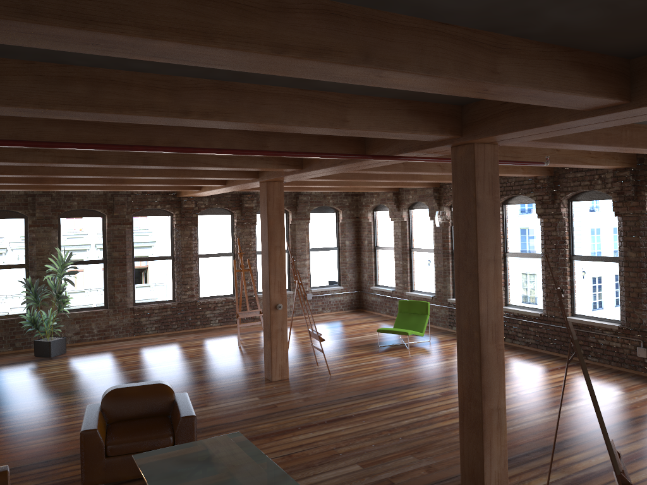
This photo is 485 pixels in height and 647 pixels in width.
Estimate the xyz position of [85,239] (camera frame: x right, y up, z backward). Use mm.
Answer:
(-5093, -493, -11984)

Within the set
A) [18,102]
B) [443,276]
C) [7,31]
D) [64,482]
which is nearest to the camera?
[7,31]

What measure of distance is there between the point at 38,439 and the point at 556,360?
7.75m

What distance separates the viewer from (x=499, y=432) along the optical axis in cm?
486

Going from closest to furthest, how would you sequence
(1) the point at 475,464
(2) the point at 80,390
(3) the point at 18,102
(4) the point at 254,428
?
(3) the point at 18,102, (1) the point at 475,464, (4) the point at 254,428, (2) the point at 80,390

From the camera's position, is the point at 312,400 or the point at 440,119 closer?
the point at 440,119

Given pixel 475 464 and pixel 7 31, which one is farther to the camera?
pixel 475 464

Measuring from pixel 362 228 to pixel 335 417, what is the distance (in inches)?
330

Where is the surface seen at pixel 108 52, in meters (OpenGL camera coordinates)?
(-0.83, 0.64, -2.17)

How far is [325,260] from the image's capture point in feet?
48.7

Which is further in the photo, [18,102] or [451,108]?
[451,108]

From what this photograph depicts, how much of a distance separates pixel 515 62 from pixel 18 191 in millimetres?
10886

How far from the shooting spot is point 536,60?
3.03 m

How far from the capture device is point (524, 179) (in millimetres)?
10214

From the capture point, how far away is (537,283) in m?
10.3

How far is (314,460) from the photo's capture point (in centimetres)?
572

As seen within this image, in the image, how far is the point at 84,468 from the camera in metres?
5.18

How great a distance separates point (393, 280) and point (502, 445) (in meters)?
9.23

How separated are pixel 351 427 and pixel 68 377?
5.16 m

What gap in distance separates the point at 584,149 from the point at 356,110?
9.81ft

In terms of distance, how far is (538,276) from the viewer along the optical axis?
10.2 metres

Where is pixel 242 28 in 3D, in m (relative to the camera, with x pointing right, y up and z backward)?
(-0.32, 0.74, -2.19)

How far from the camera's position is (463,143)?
4.83m
